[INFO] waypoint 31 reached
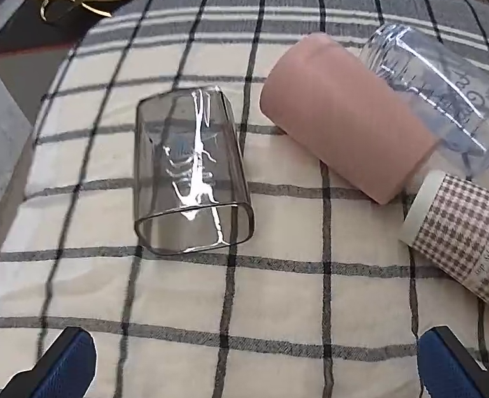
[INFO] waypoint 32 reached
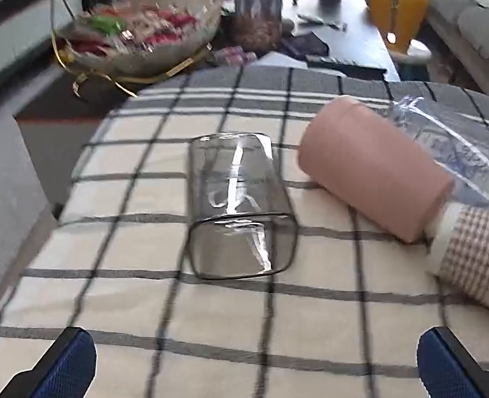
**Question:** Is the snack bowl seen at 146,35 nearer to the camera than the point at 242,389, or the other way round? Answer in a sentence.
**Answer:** The point at 242,389 is nearer the lens.

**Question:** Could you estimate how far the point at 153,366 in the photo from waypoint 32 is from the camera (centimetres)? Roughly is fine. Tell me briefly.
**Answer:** Depth: 20 centimeters.

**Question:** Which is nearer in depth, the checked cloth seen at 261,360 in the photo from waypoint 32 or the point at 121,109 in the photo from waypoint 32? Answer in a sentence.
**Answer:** The checked cloth seen at 261,360 in the photo from waypoint 32 is nearer the lens.

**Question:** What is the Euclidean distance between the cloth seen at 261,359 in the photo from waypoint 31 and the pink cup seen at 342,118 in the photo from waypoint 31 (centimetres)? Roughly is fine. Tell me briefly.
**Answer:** 15 centimeters

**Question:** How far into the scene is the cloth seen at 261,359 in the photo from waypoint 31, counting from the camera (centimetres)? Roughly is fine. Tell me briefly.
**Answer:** Approximately 21 centimeters.

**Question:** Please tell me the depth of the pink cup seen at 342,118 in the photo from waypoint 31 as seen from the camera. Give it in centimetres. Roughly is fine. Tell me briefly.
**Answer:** Roughly 23 centimeters from the viewpoint.

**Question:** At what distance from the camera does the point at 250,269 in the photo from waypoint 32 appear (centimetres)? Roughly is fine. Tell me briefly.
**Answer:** 26 centimeters, roughly.

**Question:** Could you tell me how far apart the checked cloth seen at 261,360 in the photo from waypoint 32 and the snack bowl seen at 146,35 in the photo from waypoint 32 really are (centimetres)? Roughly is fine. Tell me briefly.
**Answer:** roughly 58 centimeters

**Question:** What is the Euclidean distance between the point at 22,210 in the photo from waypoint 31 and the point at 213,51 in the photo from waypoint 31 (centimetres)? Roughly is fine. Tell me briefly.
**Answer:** Roughly 22 centimeters in a straight line.

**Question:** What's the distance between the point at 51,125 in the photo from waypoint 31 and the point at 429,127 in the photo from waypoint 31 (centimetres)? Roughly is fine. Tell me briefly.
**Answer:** Just about 30 centimeters.

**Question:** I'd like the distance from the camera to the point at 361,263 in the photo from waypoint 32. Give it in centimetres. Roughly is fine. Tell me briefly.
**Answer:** About 26 centimeters from the camera.

